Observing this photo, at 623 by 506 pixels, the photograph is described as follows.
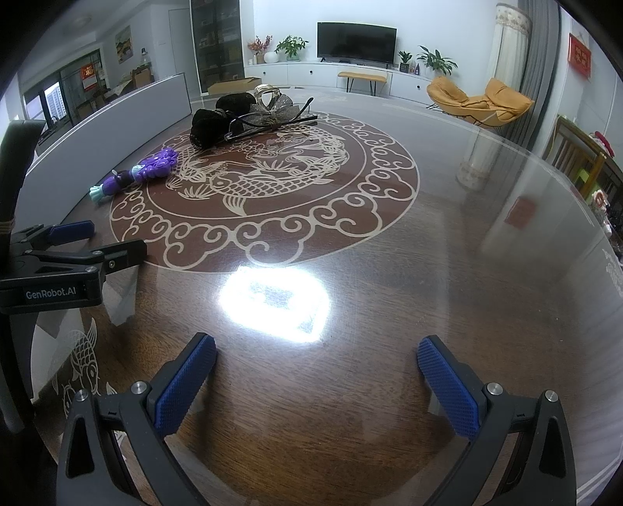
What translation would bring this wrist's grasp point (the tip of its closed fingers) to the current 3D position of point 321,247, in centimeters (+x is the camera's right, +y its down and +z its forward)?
(0.3, -4.9, 2.0)

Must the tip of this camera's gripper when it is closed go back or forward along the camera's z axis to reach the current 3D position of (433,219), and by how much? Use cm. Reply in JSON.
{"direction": "forward", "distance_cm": 3.9}

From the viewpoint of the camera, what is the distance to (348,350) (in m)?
0.110

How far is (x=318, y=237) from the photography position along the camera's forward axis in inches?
6.10

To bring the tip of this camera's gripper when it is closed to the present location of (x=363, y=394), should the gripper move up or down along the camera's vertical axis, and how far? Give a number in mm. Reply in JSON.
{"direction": "down", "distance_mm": 21}

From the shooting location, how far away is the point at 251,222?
0.539 ft

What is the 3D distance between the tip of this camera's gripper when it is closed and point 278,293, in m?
0.030

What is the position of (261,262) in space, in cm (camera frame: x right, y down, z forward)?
(-3.2, -0.3, 14.2)

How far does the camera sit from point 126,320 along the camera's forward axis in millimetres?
115

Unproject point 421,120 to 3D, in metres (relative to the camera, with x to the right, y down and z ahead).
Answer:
(0.191, -0.263, 0.340)

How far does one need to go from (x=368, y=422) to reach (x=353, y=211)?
0.137 meters

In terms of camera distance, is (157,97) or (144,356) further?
(157,97)

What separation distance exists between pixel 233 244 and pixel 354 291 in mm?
84

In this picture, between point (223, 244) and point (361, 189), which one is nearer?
point (223, 244)

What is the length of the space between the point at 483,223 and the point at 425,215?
6.1cm

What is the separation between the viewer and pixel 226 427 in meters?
0.086

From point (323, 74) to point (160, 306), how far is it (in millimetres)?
2876

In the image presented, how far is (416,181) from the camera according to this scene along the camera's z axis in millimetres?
201

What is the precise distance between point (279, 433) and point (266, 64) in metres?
3.225

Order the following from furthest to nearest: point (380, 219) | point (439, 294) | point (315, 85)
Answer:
point (315, 85) → point (380, 219) → point (439, 294)

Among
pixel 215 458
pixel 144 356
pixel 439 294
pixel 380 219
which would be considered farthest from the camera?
pixel 380 219

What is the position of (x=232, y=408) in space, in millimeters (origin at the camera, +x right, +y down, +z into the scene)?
(-38, 65, 92)

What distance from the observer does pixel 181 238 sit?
0.512ft

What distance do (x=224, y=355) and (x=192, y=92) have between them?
404.2cm

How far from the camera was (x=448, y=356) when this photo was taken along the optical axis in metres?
0.083

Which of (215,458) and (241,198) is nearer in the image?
(215,458)

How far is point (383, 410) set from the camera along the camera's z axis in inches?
3.61
